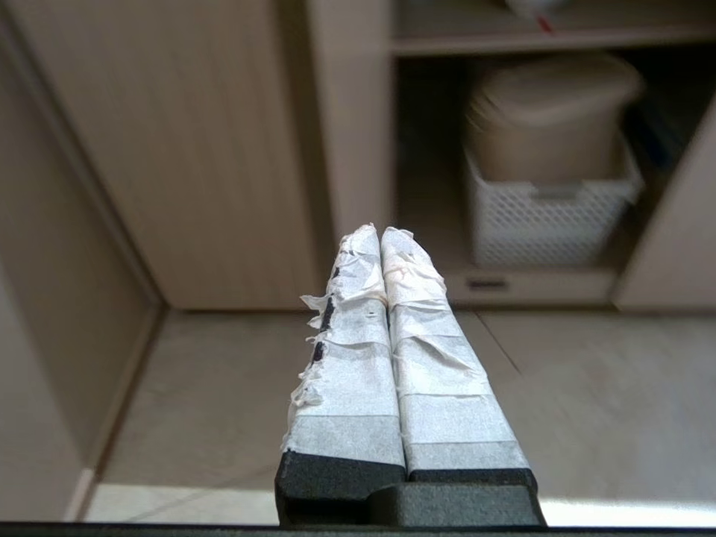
distance camera to the pale tiled floor seen at (606, 388)	848 mm
the spot at pixel (193, 411) distance to camera	846 mm
range to the spot at pixel (155, 155)	677 mm
the spot at pixel (491, 95) rearward offset from the spot at pixel (236, 135)	116 mm
